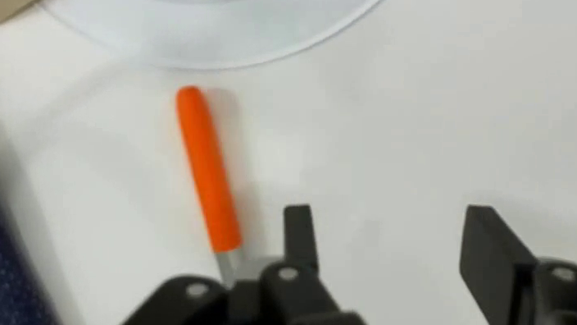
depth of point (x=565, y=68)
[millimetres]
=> 214
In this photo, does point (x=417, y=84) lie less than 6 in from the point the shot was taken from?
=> No.
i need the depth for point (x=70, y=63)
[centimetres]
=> 22.4
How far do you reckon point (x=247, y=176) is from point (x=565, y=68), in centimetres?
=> 12.1
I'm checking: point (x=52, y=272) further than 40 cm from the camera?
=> No.
